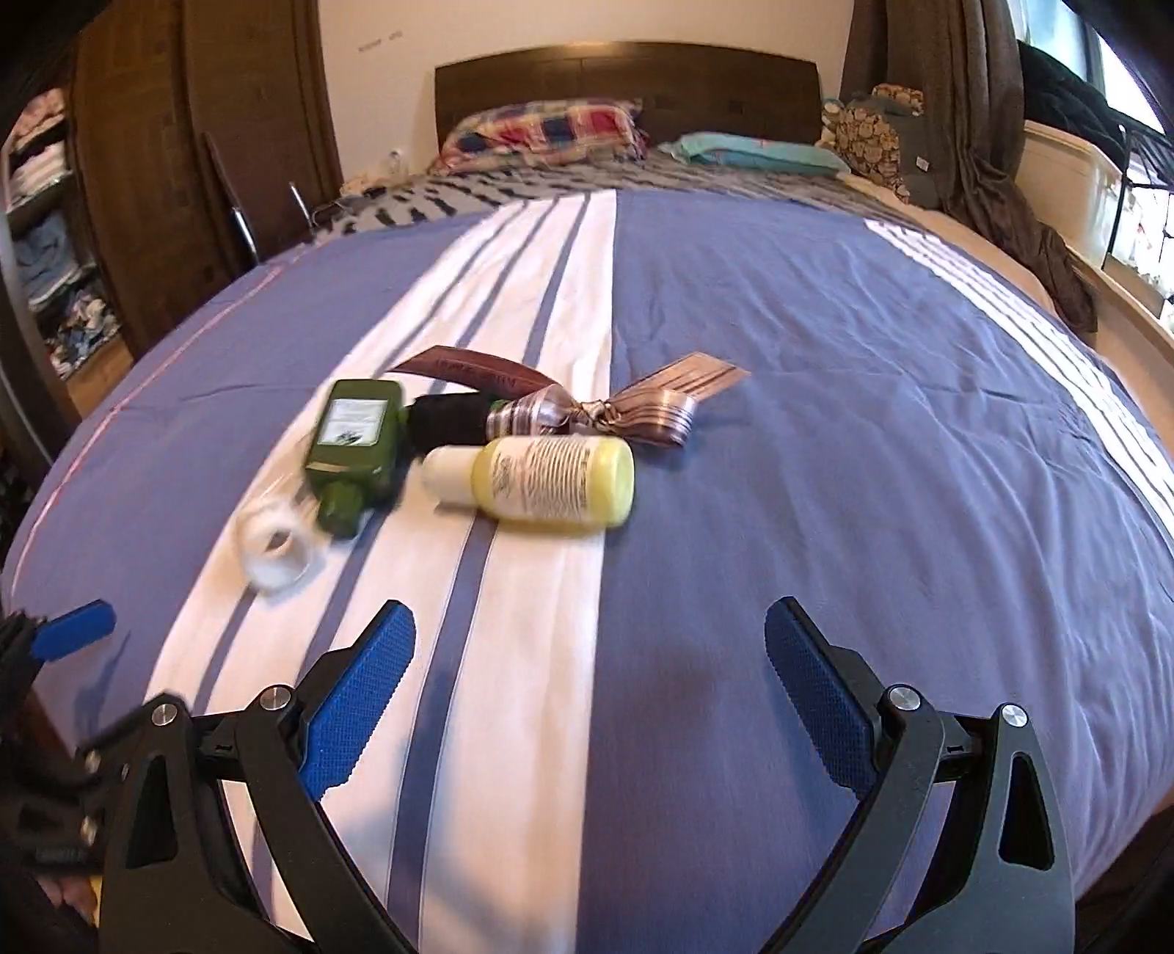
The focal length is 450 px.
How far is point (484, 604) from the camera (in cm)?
14.5
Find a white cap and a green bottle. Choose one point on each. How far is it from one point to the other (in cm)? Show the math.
White cap: at (446, 472), depth ≈ 17.0 cm
Green bottle: at (356, 461), depth ≈ 17.4 cm
Gap across the image ≈ 4.3 cm
Depth gap = 17.4 - 17.0 = 0.4 cm
Total distance = √(gap across the image² + depth gap²) = √(4.3² + 0.4²) = 4.3 cm
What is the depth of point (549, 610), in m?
0.14
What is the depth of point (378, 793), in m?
0.10
